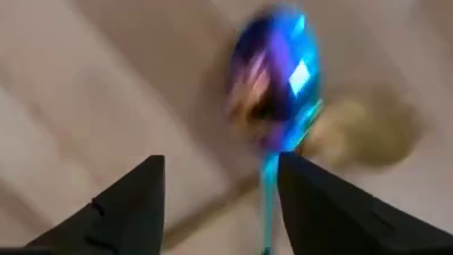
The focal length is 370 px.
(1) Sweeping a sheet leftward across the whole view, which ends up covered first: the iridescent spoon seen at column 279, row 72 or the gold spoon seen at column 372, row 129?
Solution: The gold spoon
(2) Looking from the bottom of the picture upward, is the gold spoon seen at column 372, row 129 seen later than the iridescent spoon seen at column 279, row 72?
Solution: No
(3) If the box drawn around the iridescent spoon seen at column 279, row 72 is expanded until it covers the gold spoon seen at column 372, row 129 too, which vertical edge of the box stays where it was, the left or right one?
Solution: Left
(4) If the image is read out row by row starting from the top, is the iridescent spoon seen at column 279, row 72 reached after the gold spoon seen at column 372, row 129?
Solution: No
